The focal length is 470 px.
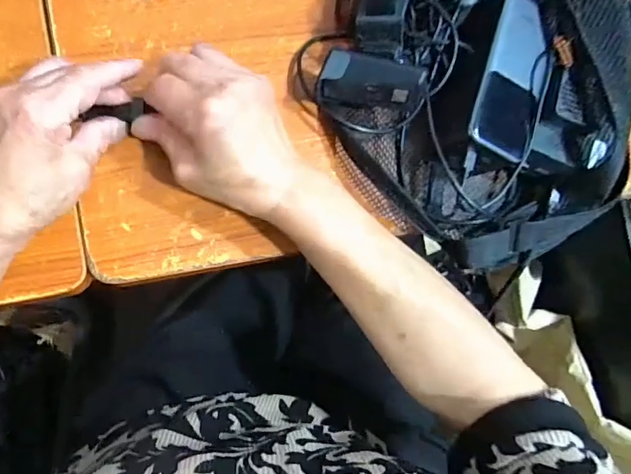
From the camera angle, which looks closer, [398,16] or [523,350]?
[398,16]

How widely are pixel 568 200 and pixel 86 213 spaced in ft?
1.222

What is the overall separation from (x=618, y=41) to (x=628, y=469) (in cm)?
72.1

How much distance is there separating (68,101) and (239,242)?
0.153 m

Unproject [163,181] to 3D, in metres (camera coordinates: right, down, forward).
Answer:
(-0.117, -0.042, 0.346)

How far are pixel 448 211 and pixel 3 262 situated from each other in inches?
13.25

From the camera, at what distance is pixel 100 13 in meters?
0.362

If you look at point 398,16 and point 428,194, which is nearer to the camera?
point 398,16

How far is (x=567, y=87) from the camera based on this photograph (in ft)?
1.294

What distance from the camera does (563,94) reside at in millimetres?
392

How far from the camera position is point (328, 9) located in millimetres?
422

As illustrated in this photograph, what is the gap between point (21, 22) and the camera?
34.2 cm

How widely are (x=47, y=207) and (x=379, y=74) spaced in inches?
9.74

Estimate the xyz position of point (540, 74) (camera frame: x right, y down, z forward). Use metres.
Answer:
(0.162, -0.119, 0.395)

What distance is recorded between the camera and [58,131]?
0.270m

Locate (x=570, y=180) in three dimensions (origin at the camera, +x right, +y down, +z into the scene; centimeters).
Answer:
(19.3, -4.2, 41.4)

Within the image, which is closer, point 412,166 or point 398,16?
point 398,16

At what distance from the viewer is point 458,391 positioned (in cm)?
32.2

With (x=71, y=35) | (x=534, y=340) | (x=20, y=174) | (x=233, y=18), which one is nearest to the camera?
(x=20, y=174)

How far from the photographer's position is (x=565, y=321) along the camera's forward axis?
3.123ft

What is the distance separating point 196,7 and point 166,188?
0.155 metres

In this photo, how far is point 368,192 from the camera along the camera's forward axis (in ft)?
1.299

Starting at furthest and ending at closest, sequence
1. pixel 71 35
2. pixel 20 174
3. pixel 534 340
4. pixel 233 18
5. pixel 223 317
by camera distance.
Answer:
pixel 534 340, pixel 223 317, pixel 233 18, pixel 71 35, pixel 20 174
